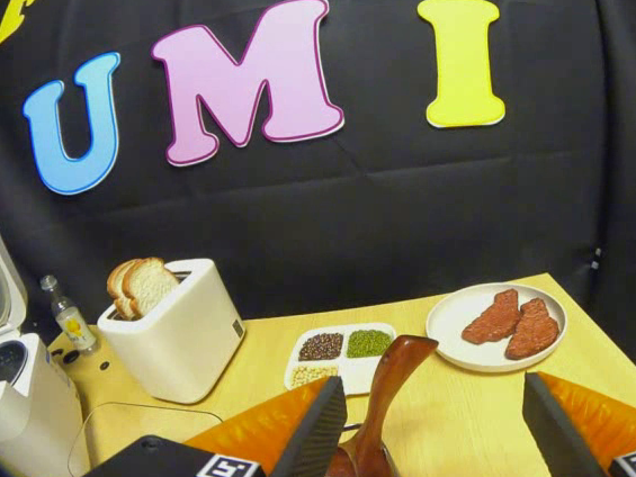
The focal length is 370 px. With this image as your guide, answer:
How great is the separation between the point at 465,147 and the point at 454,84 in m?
0.14

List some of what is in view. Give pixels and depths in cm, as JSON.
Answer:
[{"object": "plate", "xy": [495, 327], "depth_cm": 44.7}, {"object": "toaster", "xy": [175, 348], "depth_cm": 44.5}, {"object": "spoon", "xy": [369, 433], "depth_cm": 24.0}]

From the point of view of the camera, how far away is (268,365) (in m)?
0.53

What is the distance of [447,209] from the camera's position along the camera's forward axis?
2.243 ft

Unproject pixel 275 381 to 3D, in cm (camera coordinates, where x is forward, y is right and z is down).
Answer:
(48.7, -7.5, 23.1)

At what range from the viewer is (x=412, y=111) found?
0.62m

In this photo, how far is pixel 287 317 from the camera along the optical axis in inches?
25.63

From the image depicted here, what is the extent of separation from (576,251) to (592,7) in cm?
69.6

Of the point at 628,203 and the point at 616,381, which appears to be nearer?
the point at 616,381

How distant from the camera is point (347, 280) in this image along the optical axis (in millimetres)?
750

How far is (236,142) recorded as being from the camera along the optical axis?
66.5 cm

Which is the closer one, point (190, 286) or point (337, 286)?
point (190, 286)

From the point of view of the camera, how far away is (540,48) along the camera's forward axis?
54.3cm

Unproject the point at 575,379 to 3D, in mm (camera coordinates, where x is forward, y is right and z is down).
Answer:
(320, 289, 203)

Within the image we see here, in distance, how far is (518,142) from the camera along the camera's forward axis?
0.62 m

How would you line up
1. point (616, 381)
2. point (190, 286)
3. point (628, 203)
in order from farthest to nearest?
point (628, 203) > point (190, 286) > point (616, 381)

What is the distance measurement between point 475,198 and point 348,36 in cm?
44.6

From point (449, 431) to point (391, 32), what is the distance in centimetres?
72.3
